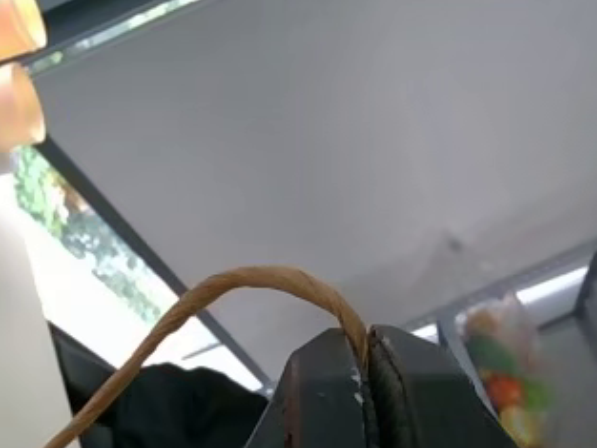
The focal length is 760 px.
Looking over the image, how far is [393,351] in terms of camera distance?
84 millimetres

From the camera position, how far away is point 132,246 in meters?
1.321

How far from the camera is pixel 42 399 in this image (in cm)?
61.7

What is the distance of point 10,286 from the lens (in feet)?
2.116

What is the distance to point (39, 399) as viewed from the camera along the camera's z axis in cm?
60.9

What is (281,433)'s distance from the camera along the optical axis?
0.074m
